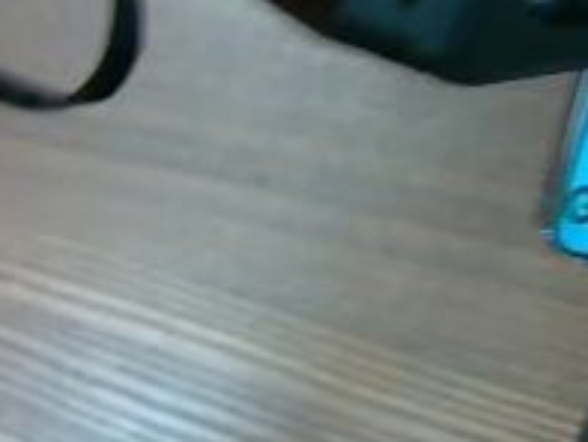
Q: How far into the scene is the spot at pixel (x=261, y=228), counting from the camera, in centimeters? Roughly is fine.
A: 34 cm
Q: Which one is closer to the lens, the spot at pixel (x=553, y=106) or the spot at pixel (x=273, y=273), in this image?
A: the spot at pixel (x=553, y=106)
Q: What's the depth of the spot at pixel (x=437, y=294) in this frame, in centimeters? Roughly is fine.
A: 31 cm
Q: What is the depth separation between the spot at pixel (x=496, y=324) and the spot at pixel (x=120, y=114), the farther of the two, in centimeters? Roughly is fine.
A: 5 cm
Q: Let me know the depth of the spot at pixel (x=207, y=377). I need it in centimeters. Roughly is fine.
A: 37 cm
